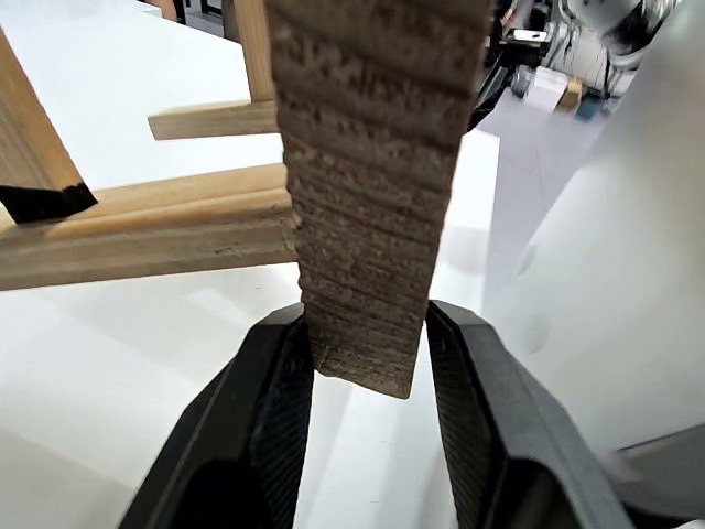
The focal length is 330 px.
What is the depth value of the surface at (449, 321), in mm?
Roughly 80 mm.
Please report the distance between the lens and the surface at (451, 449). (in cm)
Somewhere near 7.3 cm.
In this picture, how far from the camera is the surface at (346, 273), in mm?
Around 72 mm.
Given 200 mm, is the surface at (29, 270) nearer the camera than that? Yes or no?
yes
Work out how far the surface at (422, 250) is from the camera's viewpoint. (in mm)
I'd say 65 mm.
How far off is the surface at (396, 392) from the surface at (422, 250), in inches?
~1.9 in
